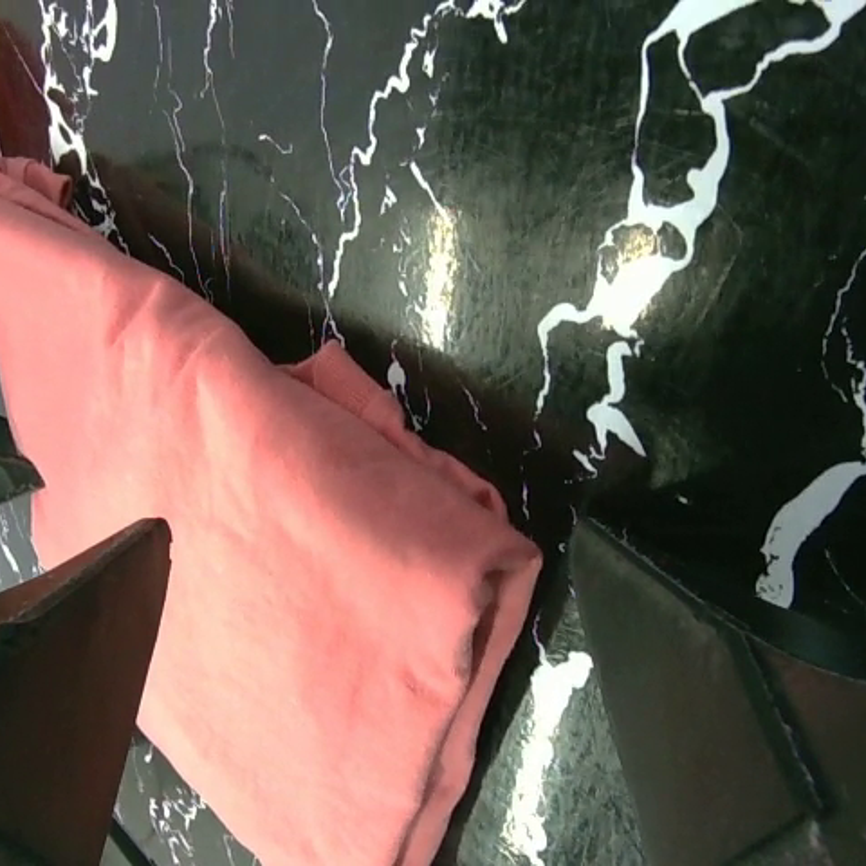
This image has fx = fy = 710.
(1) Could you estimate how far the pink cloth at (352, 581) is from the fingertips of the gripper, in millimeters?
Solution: About 19 millimeters straight-line.
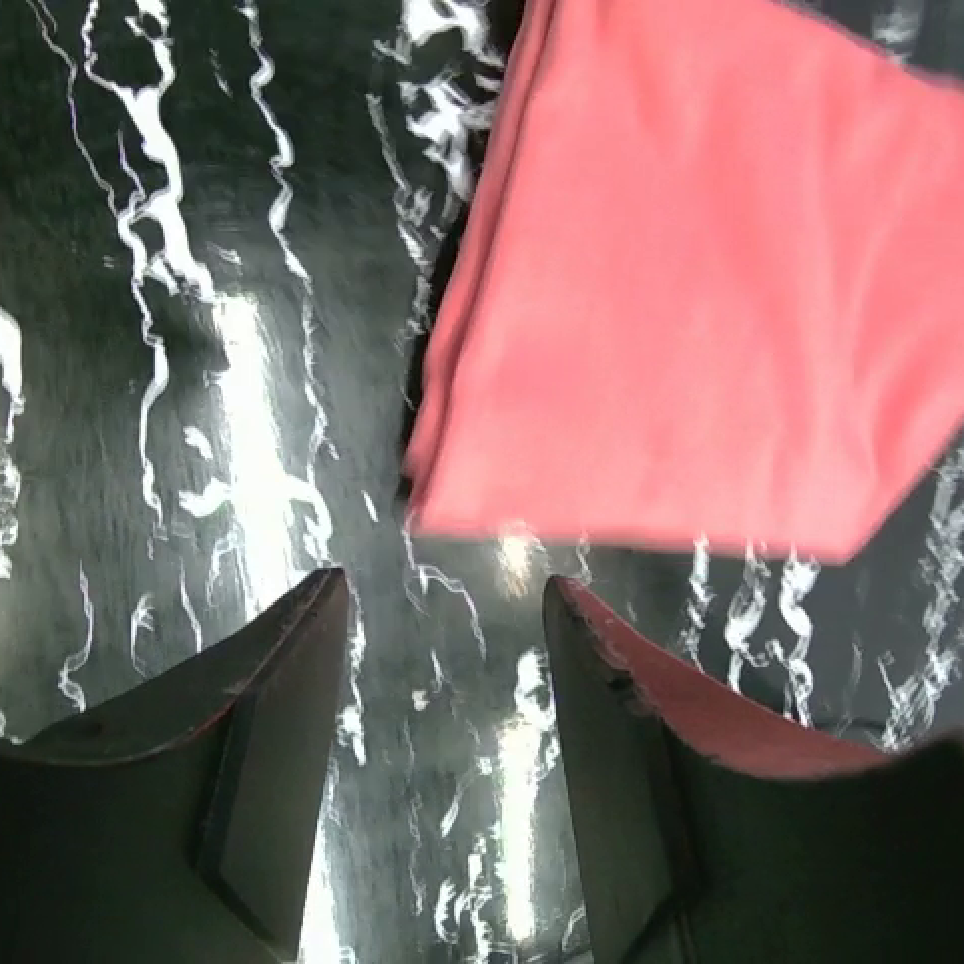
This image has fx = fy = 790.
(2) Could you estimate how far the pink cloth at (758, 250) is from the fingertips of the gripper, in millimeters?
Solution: About 209 millimeters straight-line.
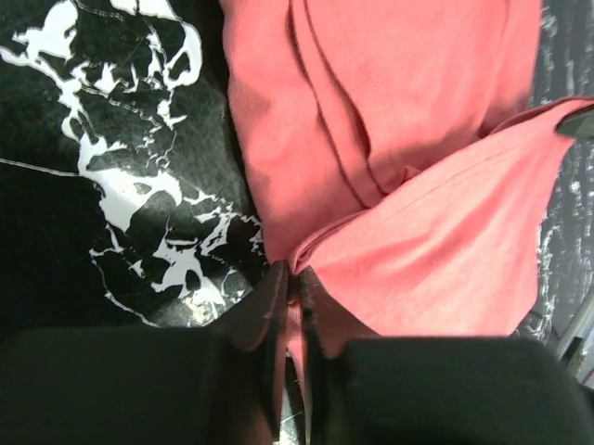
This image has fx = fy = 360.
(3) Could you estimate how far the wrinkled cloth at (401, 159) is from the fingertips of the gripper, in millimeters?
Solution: About 87 millimeters straight-line.
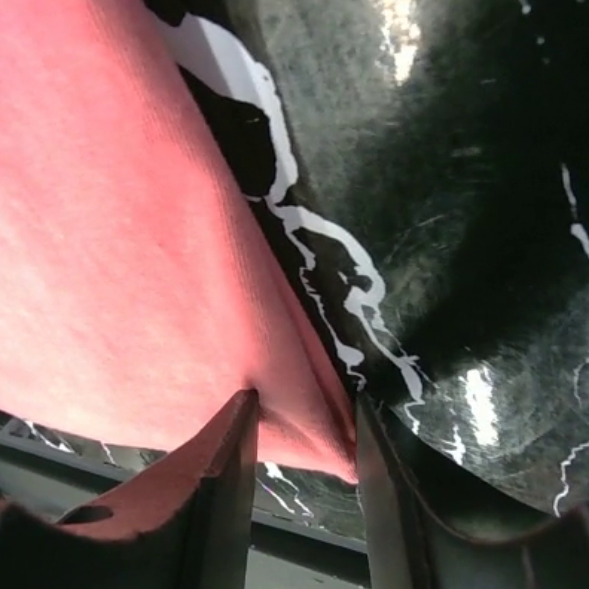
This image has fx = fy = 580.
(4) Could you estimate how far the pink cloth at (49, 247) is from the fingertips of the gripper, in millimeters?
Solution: About 73 millimeters straight-line.
